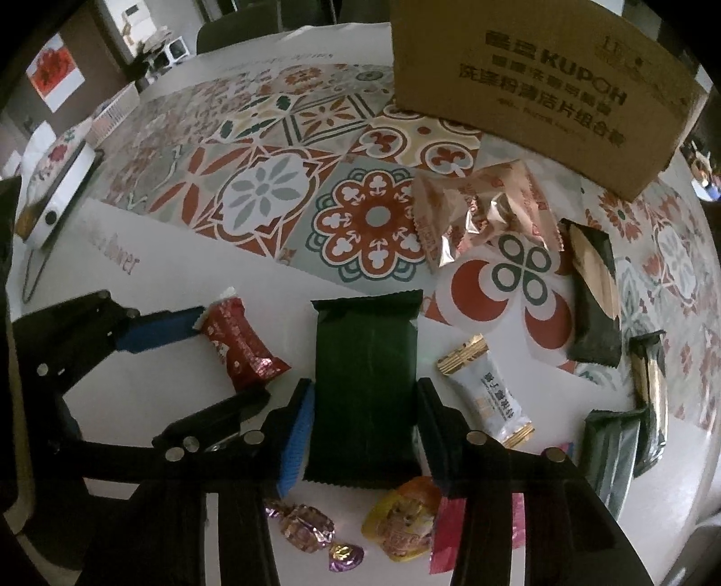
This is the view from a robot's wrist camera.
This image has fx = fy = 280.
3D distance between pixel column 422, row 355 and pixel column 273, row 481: 3.5 inches
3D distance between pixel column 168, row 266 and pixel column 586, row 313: 10.9 inches
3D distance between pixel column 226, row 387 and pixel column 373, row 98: 10.5 inches
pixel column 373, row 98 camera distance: 8.2 inches
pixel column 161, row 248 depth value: 6.9 inches
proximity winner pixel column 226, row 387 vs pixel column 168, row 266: Pixel column 226, row 387
